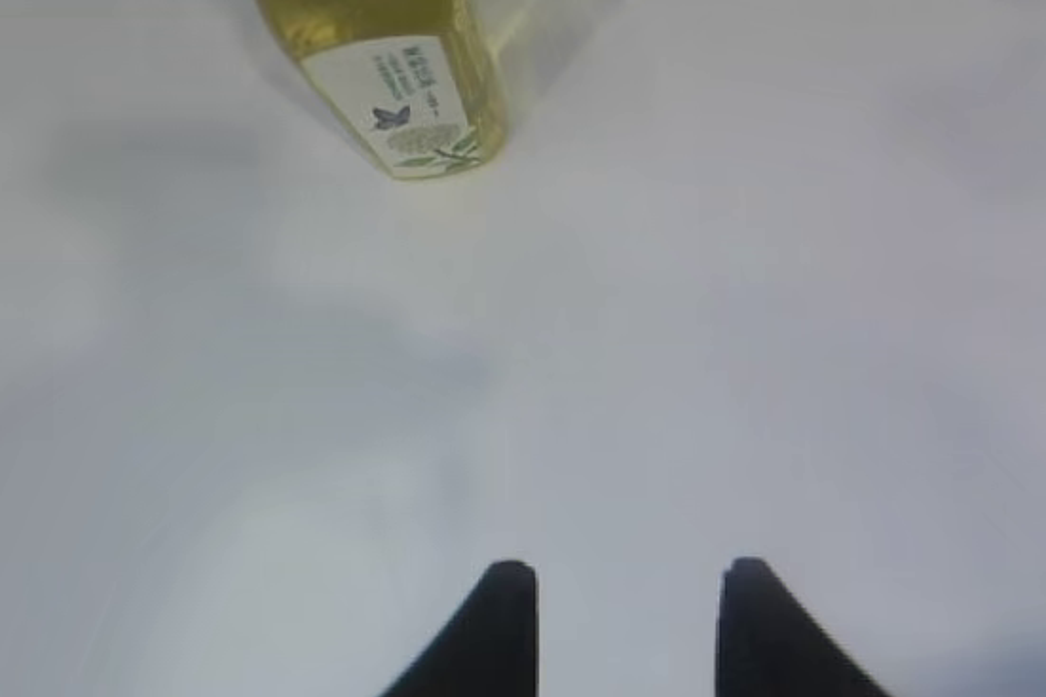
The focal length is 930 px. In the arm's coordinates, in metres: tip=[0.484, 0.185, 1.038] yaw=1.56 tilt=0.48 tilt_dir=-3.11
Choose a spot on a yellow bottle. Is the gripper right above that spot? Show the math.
Yellow bottle: pixel (390, 59)
Going straight down, the gripper lands at: (629, 531)
Gap right in the picture ≈ -0.078 m
Gap up in the picture ≈ 0.154 m
Picture right, in the arm's axes = (cos(yaw), sin(yaw)) = (cos(1.56), sin(1.56)) = (0.011, 1.000)
Picture up, in the arm's axes = (-sin(yaw), cos(yaw)) = (-1.000, 0.011)
Move = gap right × picture right + gap up × picture up = -0.078 × (0.011, 1.000) + 0.154 × (-1.000, 0.011) = (-0.155, -0.076) m
Goal = tip + move = (0.484, 0.185) + (-0.155, -0.076) = (0.329, 0.109) m
Distance to move = √((-0.155)² + (-0.076)²) = 0.173 m
Lined up (within 0.02 m)? 0.173 ≥ 0.02, so no
